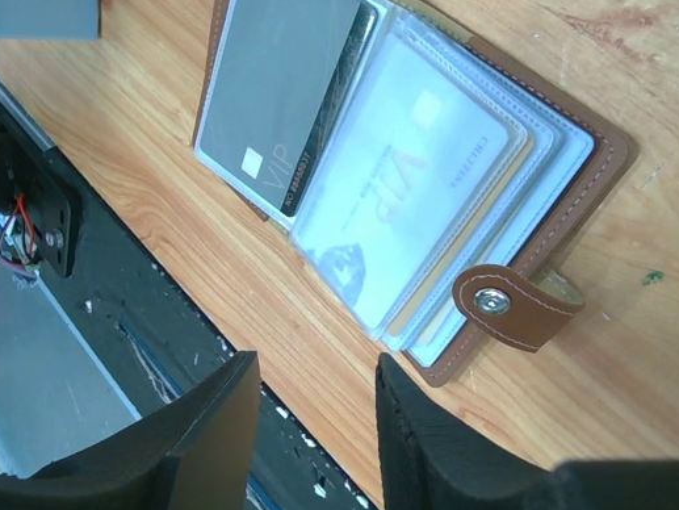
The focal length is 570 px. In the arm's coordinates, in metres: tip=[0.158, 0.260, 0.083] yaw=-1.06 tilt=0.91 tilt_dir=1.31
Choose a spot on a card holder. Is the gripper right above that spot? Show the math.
Card holder: pixel (485, 291)
Spot straight below the gripper: (431, 311)
Offset right in the image ≈ 0.028 m
Offset up in the image ≈ 0.017 m
Image right, in the arm's axes = (cos(yaw), sin(yaw)) = (cos(-1.06), sin(-1.06)) = (0.489, -0.872)
Image up, in the arm's axes = (-sin(yaw), cos(yaw)) = (0.872, 0.489)
Move = offset right · image right + offset up · image up = 0.028 · (0.489, -0.872) + 0.017 · (0.872, 0.489) = (0.029, -0.016) m
New position = tip + move = (0.158, 0.260) + (0.029, -0.016) = (0.187, 0.244) m
Length of the move = √(0.029² + (-0.016)²) = 0.033 m
Lined up (within 0.02 m)? 0.033 ≥ 0.02, so no
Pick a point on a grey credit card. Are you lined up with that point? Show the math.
Grey credit card: pixel (300, 28)
Spot straight below the gripper: (431, 311)
Offset right in the image ≈ -0.055 m
Offset up in the image ≈ 0.093 m
Image right, in the arm's axes = (cos(yaw), sin(yaw)) = (cos(-1.06), sin(-1.06)) = (0.489, -0.872)
Image up, in the arm's axes = (-sin(yaw), cos(yaw)) = (0.872, 0.489)
Move = offset right · image right + offset up · image up = -0.055 · (0.489, -0.872) + 0.093 · (0.872, 0.489) = (0.054, 0.093) m
New position = tip + move = (0.158, 0.260) + (0.054, 0.093) = (0.212, 0.353) m
Length of the move = √(0.054² + 0.093²) = 0.108 m
Lined up (within 0.02 m)? 0.108 ≥ 0.02, so no
